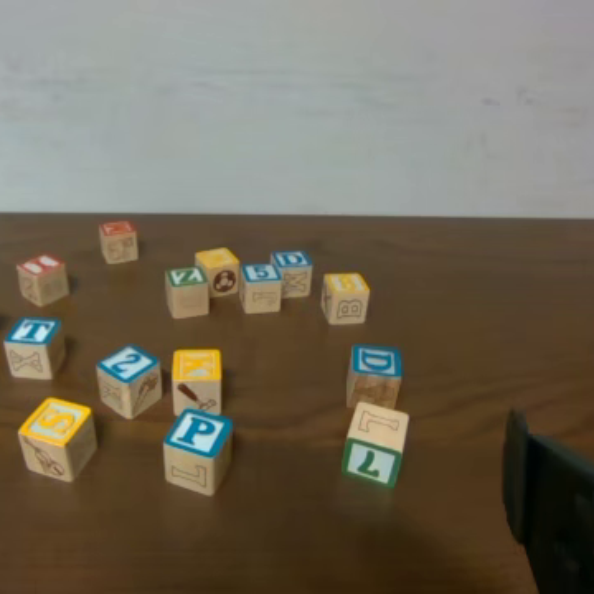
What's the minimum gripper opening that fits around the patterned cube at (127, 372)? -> 46 millimetres.
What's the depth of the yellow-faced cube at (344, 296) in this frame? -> 425 millimetres.
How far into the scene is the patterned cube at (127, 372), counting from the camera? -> 333 millimetres.
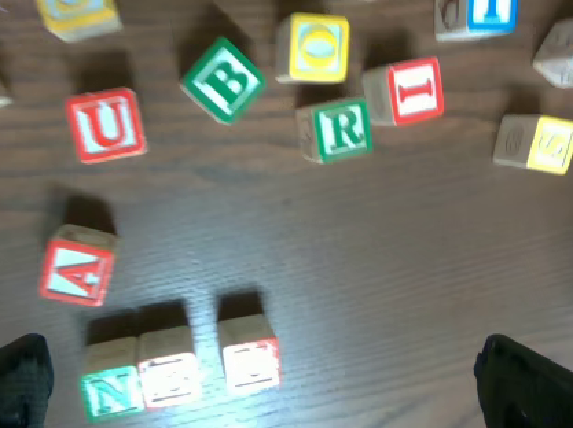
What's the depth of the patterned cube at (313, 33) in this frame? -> 214 millimetres.
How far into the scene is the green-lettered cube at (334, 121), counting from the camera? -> 226 millimetres.
